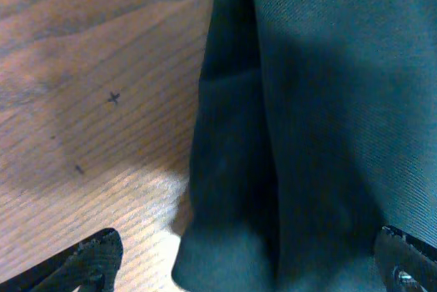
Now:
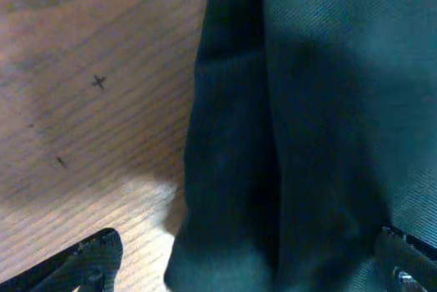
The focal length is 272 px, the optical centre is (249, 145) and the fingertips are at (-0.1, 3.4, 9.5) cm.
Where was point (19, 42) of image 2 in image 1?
[45, 64]
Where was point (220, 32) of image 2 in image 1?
[222, 51]
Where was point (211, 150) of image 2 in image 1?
[213, 157]
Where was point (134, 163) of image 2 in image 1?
[144, 170]
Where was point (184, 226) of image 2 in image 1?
[189, 228]
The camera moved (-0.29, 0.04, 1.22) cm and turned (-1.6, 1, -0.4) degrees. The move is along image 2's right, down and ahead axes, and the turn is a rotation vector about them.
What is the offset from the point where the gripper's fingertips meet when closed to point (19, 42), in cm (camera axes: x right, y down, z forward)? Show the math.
Same point in image 1: (45, 64)
Lens distortion: small
With the camera's turn undone = (45, 64) rotated by (1.6, -1, 0.4) degrees = (36, 53)
Parallax in x = 36 − 19 = 17 px
Pixels from centre = 36 − 249 = -213 px
Depth = (focal length × move right − pixels from centre × move ahead) / parallax = (272 × (-0.29) − (-213) × 1.22) / 17 = (-78.88 − (-259.86)) / 17 = 180.98 / 17 = 10.6 cm
Right of the camera ≈ -9.1 cm
Down from the camera ≈ -4.1 cm
From the fingertips = (right, down, depth) − fingertips = (-9.1, -4.1, 10.6) − (-0.1, 3.4, 9.5) = (-9.0, -7.5, 1.1) cm
Between the fingers? no
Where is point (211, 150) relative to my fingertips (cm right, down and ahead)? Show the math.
Same point in image 1: (213, 157)
Lens distortion: small
With the camera's turn undone = (213, 157) rotated by (1.6, -1, 0.4) degrees = (208, 149)
Parallax in x = 208 − 211 = -3 px, too small to triangulate
Depth by eye ≈ 10.5 cm
Right of the camera = (x − centre x) × depth / focal length = (211 − 249) × 10.5 / 272 = -1.5 cm
Down from the camera = (y − centre y) × depth / focal length = (150 − 145) × 10.5 / 272 = 0.2 cm
From the fingertips = (right, down, depth) − fingertips = (-1.5, 0.2, 10.5) − (-0.1, 3.4, 9.5) = (-1.4, -3.2, 1.0) cm
Between the fingers? no
